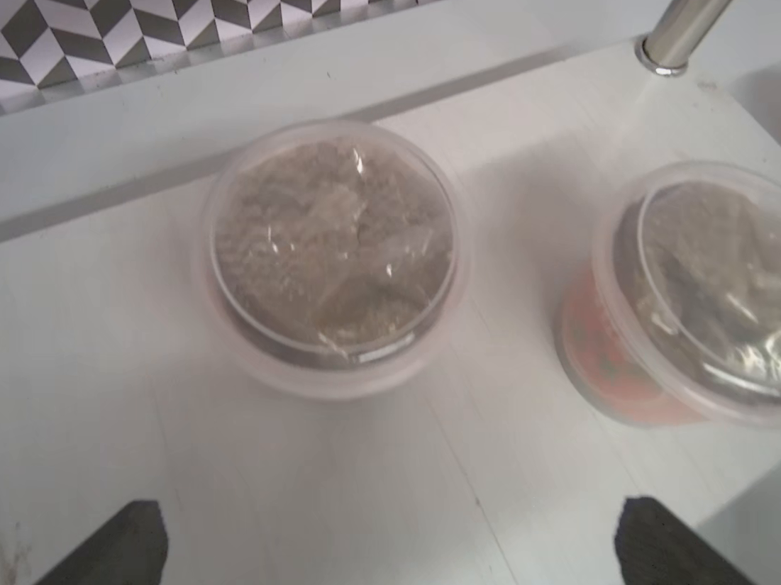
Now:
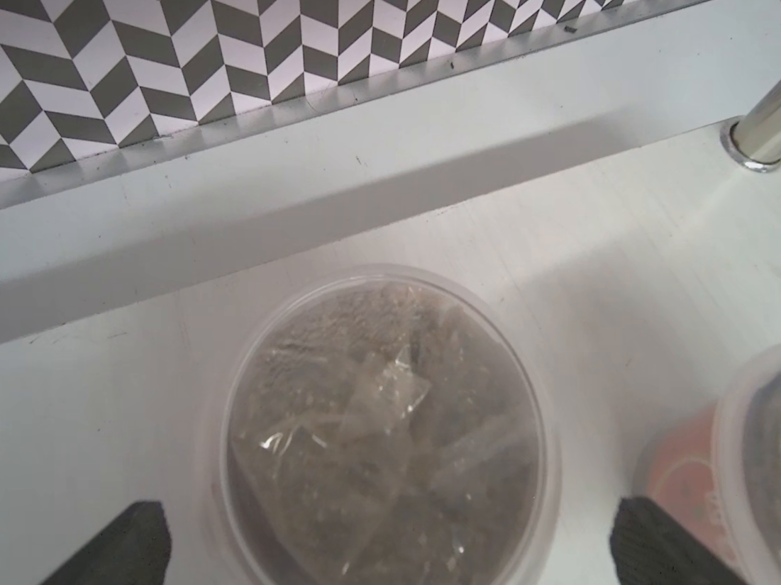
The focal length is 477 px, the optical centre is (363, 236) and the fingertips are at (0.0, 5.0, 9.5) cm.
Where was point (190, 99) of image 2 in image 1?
[178, 24]
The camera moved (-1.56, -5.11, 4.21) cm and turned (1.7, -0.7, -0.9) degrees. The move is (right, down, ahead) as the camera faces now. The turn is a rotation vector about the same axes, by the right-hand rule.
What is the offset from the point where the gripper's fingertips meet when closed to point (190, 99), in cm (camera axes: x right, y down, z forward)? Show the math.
Match in image 1: (178, 24)
Lens distortion: small, but non-square pixels can throw off triangulation
Estimated depth ≈ 29.1 cm
Right of the camera ≈ -10.6 cm
Down from the camera ≈ -7.9 cm
Offset = (right, down, depth) - fingertips = (-10.6, -7.9, 29.1) - (0.0, 5.0, 9.5) = (-10.6, -12.9, 19.6) cm
Would closing now pinch that exact spot? no
